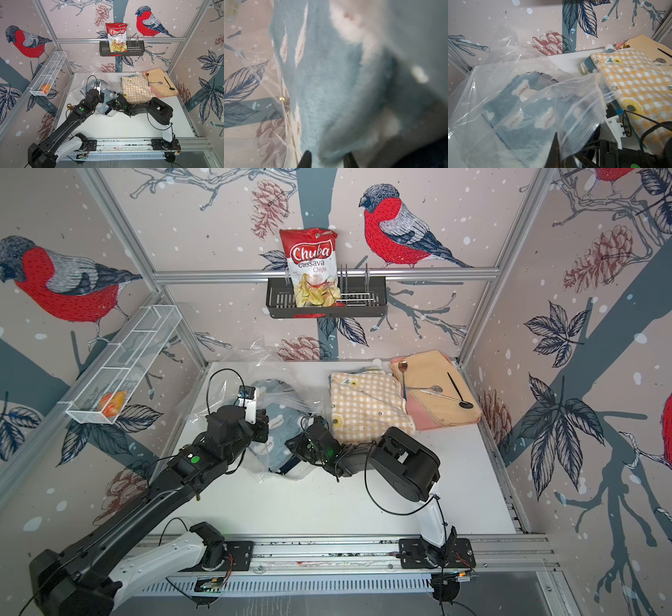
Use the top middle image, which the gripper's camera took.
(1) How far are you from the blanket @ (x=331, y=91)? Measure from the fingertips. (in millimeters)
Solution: Distance from the claw tips to the blanket @ (x=331, y=91) is estimated at 45 mm.
